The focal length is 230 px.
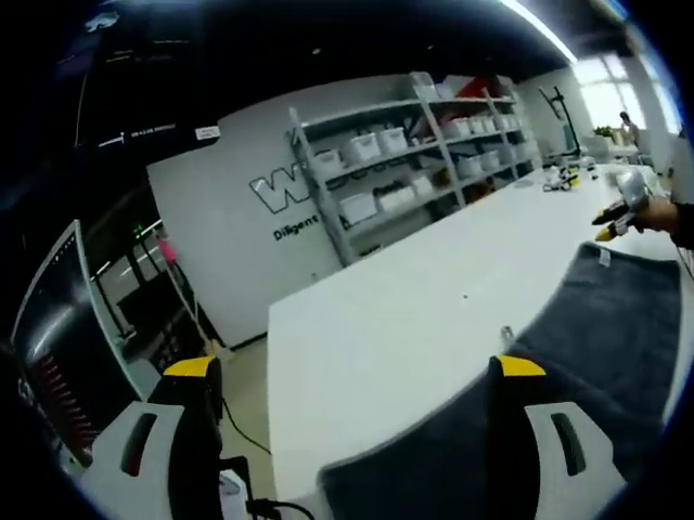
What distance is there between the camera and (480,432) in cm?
18.7

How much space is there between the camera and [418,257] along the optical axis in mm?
795

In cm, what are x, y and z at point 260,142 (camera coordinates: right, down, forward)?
(-102.9, -133.5, 223.6)

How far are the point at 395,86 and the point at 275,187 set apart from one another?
2.353m

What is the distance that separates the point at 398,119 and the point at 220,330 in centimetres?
349.0

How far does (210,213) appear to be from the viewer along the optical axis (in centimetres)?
207.4

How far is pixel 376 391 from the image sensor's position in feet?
1.093

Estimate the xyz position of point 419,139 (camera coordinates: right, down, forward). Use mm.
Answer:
(906, -1619, 2701)

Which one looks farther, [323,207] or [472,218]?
[323,207]

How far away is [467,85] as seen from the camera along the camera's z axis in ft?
10.069

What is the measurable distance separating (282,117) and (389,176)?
1.532m

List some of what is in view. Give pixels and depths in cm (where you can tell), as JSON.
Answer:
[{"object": "dark monitor", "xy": [53, 347]}, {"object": "dark grey towel", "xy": [613, 336]}, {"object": "white table", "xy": [380, 325], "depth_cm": 51.3}]

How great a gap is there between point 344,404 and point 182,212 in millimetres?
2503

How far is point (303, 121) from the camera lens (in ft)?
7.744

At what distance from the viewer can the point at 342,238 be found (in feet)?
6.666

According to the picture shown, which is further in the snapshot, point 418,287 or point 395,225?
point 395,225

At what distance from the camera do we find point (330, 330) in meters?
0.574

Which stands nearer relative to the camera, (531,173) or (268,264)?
(531,173)
